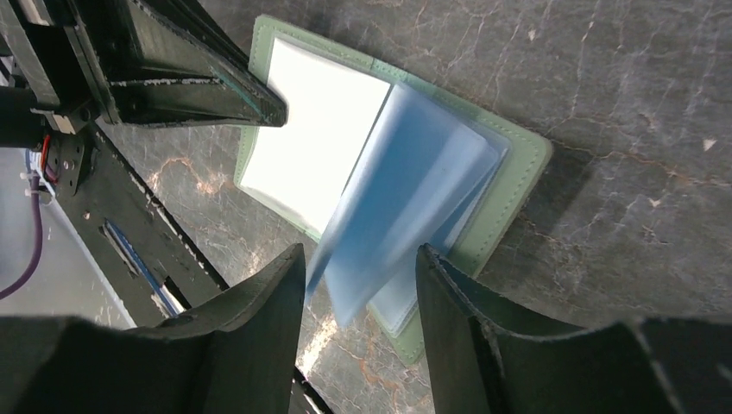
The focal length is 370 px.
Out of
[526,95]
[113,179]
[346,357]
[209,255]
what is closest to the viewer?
[526,95]

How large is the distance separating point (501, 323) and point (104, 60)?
0.629 ft

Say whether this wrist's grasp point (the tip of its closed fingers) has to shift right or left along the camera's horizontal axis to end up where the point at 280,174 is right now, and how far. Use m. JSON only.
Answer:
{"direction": "left", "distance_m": 0.047}

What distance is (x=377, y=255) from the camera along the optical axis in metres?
0.162

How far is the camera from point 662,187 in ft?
0.429

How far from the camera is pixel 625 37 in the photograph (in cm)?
13.3

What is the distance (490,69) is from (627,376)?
0.148 metres

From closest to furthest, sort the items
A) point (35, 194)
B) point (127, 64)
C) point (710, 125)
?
point (710, 125)
point (127, 64)
point (35, 194)

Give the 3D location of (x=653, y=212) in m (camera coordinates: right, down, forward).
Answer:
(0.104, 0.002, 0.133)

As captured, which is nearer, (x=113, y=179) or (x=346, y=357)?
(x=346, y=357)

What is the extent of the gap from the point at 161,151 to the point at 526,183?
0.279 metres

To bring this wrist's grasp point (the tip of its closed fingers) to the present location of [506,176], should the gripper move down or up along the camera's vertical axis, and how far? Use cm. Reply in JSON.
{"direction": "up", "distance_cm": 2.8}

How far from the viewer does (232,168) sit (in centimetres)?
25.4

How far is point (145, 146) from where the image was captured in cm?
31.2

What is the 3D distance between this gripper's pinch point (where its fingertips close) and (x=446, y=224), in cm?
3.6

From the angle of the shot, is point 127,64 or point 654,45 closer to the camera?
point 654,45

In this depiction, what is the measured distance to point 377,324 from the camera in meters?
0.199

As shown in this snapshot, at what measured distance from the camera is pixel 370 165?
168 mm

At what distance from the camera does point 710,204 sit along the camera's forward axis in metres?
0.124

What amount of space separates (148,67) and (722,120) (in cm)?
23.1

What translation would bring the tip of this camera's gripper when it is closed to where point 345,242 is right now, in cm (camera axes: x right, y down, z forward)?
(-0.7, -0.1, 1.9)

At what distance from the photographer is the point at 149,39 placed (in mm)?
168

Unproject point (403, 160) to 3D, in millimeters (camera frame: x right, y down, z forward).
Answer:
(16, -19, 153)

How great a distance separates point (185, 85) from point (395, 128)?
0.355 ft

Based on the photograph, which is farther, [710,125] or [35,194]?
[35,194]

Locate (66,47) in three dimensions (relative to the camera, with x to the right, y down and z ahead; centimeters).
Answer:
(-13.2, -7.2, 16.5)

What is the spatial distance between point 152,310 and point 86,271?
129 mm
